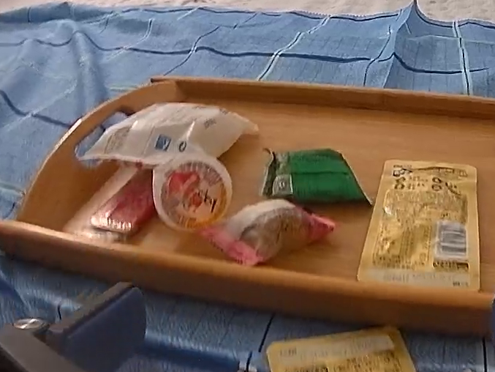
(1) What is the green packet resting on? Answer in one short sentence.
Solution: The green packet is on a wooden tray.
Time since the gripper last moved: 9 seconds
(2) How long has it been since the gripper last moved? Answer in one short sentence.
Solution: It has been 9 seconds since the gripper last moved.
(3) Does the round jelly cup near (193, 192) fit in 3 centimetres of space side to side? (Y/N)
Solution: N.
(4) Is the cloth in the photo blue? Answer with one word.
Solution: Yes
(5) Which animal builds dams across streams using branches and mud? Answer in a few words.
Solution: The beaver
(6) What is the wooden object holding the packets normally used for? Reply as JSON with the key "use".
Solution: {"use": "carrying and serving food or drinks"}
